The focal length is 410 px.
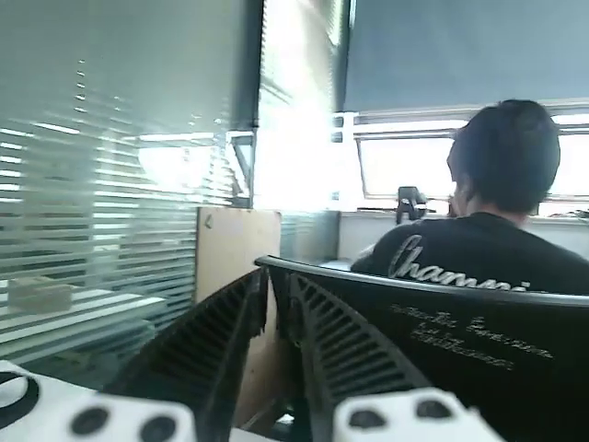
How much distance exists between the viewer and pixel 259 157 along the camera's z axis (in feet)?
4.236

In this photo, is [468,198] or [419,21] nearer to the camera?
[468,198]

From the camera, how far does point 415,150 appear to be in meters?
1.785

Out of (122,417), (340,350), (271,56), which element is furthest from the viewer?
(271,56)

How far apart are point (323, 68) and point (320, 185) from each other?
0.463 meters

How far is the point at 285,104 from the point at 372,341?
138.4 centimetres

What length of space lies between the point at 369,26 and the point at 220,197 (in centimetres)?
120.1

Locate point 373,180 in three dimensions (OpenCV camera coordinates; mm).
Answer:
(313, -186, 1860)

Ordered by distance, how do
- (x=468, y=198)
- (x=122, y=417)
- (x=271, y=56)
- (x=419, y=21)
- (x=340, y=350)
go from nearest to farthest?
(x=122, y=417), (x=340, y=350), (x=468, y=198), (x=271, y=56), (x=419, y=21)

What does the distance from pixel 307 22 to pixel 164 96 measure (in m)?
0.791

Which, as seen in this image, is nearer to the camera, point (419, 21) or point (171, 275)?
point (171, 275)

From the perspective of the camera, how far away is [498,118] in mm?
757

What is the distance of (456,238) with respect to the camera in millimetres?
698

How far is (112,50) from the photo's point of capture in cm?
84.4

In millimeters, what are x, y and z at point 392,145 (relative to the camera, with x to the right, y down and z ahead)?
(392, -335, 1823)

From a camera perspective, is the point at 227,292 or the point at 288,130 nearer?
the point at 227,292

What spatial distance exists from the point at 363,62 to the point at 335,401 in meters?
1.958

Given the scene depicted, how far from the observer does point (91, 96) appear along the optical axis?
0.809 m

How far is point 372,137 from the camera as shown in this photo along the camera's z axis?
1848 millimetres

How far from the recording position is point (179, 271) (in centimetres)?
102.4

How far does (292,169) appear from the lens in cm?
146.8

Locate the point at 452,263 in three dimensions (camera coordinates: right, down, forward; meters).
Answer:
(0.240, 0.068, 0.670)

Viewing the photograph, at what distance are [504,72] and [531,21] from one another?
0.683ft
